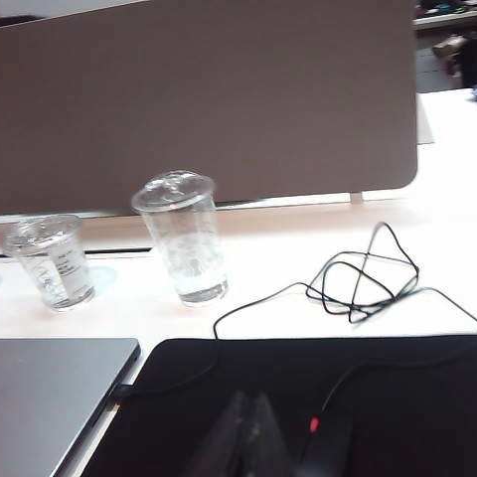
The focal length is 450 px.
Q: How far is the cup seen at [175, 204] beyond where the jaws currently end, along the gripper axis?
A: Something like 37.0 centimetres.
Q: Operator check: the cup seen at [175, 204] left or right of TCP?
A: Left!
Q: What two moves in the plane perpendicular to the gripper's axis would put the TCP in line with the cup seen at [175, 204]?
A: Go 12.8 centimetres left and 14.3 centimetres down.
